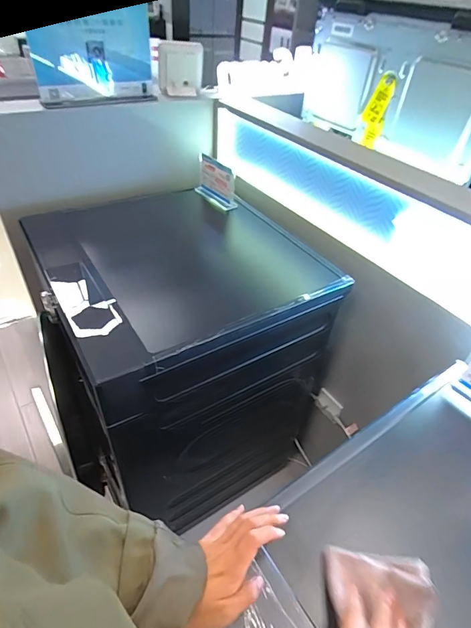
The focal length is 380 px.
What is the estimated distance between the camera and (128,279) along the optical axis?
1.203 meters

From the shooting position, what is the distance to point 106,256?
3.727ft

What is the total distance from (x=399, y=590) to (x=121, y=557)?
0.281 metres

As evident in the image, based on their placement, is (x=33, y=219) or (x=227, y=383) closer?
(x=227, y=383)

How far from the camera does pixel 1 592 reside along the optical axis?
0.633 ft

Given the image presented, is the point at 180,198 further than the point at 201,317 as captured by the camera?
No

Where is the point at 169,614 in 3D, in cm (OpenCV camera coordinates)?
(-5.8, 26.4, 33.1)

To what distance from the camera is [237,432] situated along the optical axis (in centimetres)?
98.2

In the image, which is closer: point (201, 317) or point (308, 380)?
point (308, 380)

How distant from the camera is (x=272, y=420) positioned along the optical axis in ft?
3.504

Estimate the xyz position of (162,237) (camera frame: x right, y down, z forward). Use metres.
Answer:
(-0.216, -0.228, 1.119)

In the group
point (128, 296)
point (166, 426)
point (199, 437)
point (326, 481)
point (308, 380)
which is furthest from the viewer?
point (128, 296)

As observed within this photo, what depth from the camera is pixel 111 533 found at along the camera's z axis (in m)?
0.357

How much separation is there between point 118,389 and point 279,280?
0.774 m

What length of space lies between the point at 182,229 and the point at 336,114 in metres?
0.668

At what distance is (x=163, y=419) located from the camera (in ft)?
2.412

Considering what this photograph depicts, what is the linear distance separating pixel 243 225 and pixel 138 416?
670 millimetres

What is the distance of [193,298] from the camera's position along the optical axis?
1.302 meters

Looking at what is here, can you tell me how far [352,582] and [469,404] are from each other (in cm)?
36.5

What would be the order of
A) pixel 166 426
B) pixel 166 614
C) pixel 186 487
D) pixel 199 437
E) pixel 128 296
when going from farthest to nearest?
pixel 128 296
pixel 186 487
pixel 199 437
pixel 166 426
pixel 166 614

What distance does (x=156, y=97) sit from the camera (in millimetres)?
1156

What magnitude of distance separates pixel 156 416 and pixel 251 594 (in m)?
0.389

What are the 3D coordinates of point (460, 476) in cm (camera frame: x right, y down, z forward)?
(34.6, 24.9, 57.7)
